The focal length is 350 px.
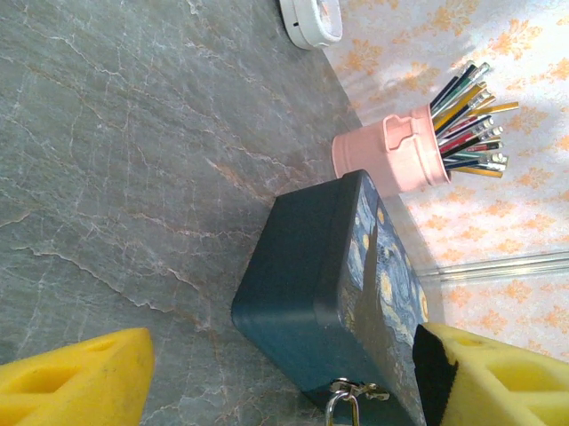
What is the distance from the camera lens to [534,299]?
77.8cm

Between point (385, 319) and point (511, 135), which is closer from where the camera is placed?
point (385, 319)

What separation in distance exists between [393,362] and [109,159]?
20.3 cm

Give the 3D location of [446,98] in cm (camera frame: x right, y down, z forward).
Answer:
(17.0, -11.7, 35.4)

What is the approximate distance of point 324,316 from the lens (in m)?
0.176

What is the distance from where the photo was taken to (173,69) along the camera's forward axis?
0.219 metres

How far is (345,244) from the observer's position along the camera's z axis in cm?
20.2

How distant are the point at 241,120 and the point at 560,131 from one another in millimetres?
556

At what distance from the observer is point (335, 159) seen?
1.358 ft

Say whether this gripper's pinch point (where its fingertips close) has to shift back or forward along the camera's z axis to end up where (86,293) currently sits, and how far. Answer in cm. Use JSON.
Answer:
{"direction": "forward", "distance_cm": 5.2}

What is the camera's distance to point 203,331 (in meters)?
0.194

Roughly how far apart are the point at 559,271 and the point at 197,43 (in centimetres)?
89.9

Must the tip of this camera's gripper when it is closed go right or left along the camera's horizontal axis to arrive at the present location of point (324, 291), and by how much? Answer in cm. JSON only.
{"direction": "right", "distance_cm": 2.2}

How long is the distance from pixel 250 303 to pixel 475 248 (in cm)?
78.1

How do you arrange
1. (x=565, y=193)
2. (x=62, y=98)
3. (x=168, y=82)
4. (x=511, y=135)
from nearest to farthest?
(x=62, y=98) < (x=168, y=82) < (x=511, y=135) < (x=565, y=193)

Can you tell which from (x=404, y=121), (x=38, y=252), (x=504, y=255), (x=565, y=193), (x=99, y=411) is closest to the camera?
(x=99, y=411)

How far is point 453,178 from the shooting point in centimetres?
66.6

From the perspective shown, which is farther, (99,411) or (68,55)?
(68,55)

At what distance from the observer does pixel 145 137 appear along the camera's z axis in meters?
0.189

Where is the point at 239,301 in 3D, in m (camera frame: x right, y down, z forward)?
(-0.025, 0.054, 0.214)

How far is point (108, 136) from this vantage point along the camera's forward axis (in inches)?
6.71

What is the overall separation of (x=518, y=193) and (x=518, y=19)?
1.133ft

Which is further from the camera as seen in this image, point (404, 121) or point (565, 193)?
point (565, 193)

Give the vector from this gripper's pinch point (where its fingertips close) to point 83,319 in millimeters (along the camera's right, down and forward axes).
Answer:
(-82, 9, 49)

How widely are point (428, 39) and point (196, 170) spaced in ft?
1.379

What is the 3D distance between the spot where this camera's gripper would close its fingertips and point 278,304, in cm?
10.2

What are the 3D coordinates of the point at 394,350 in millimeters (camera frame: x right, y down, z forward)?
(75, 89, 228)
